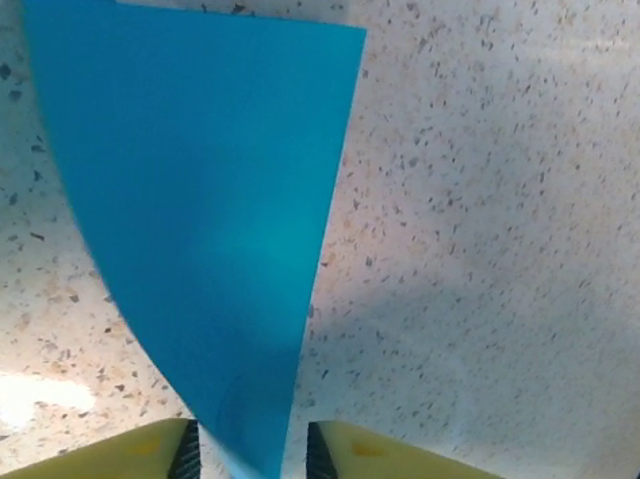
What distance lies between the blue paper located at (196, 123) and the tips of the gripper?
Answer: 69 mm
